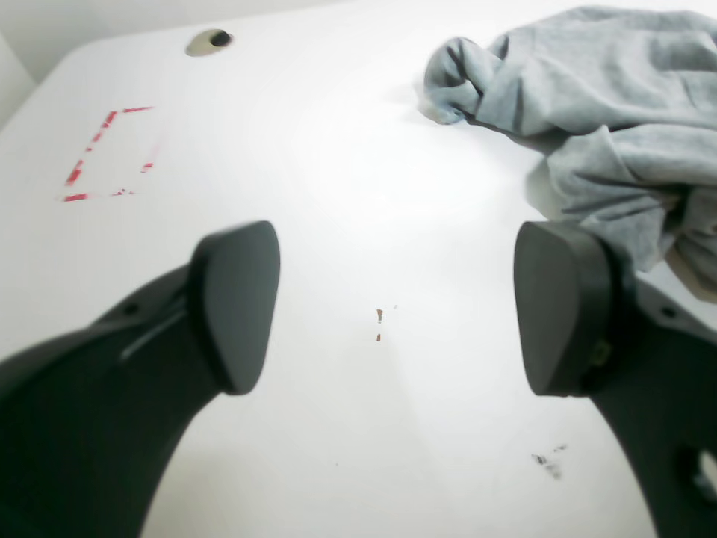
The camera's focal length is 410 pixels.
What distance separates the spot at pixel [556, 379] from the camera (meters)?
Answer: 0.079 meters
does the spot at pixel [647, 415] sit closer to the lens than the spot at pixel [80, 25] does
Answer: yes
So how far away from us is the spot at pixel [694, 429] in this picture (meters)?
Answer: 0.057 meters
